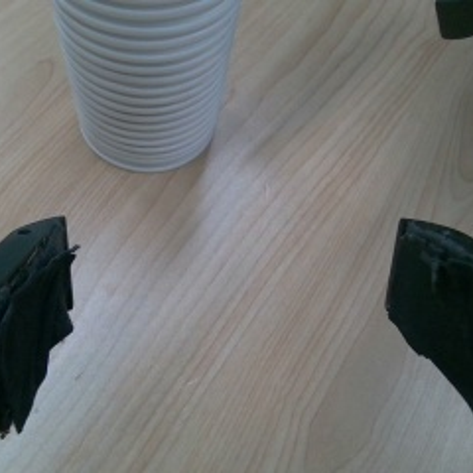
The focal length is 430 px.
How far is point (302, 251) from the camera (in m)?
0.200
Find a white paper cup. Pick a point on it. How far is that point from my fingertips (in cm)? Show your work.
Where the fingertips would meet: at (225, 244), depth ≈ 11.2 cm
White paper cup: at (144, 46), depth ≈ 14.6 cm
Forward = object depth − fingertip depth = 14.6 − 11.2 = 3.4 cm
Right of the fingertips ≈ -2.4 cm
Down from the fingertips ≈ -6.7 cm
Distance = √(forward² + right² + down²) = √(3.4² + (-2.4)² + (-6.7)²) = 7.9 cm
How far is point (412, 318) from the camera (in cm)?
9.2
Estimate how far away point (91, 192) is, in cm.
20.6
